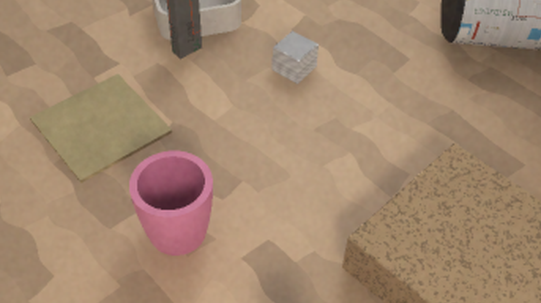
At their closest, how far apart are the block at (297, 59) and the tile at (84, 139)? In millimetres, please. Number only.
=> 94
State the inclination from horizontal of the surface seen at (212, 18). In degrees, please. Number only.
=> 89
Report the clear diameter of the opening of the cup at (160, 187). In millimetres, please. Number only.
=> 38
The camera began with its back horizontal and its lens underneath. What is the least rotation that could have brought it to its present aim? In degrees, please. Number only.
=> 40
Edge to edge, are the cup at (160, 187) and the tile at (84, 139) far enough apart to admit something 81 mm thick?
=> No.
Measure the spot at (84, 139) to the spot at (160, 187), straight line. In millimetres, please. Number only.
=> 85
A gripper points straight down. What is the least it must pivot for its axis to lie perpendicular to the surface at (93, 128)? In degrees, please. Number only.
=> 0
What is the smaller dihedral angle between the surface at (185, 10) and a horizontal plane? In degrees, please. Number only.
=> 90
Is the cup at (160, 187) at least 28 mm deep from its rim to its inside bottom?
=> Yes.
